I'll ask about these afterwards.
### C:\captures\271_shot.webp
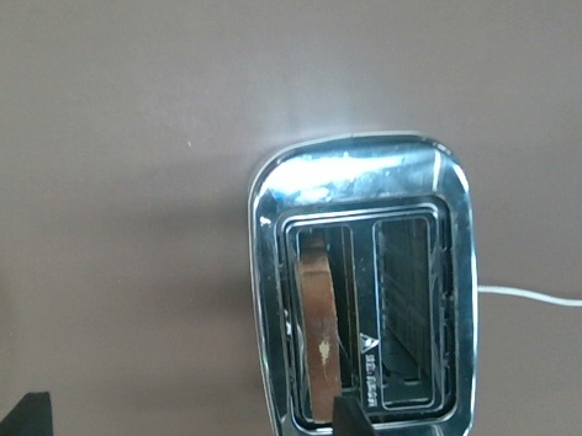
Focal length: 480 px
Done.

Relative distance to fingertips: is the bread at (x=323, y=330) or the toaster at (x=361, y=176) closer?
It would be the bread.
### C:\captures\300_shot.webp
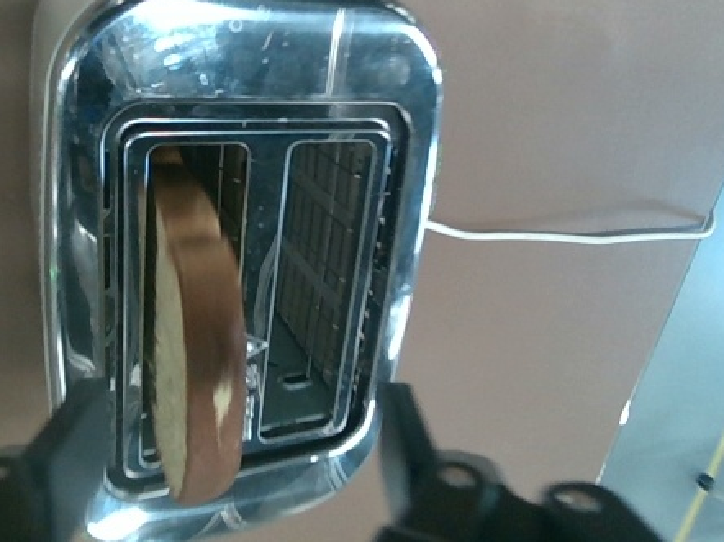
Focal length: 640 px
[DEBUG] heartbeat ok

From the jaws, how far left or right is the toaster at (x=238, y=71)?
Looks like 0.3 in to the left.
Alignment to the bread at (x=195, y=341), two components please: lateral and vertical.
Approximately 0.6 in to the left and 0.5 in up.
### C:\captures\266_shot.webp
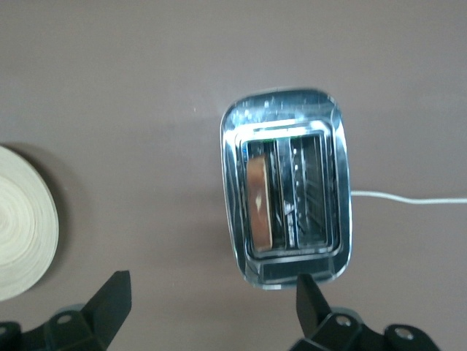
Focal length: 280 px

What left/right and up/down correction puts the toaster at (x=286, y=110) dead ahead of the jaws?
Move 2.9 in to the right and 4.7 in up.
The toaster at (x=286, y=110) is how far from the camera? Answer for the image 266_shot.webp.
The toaster at (x=286, y=110) sits about 13.3 in away.
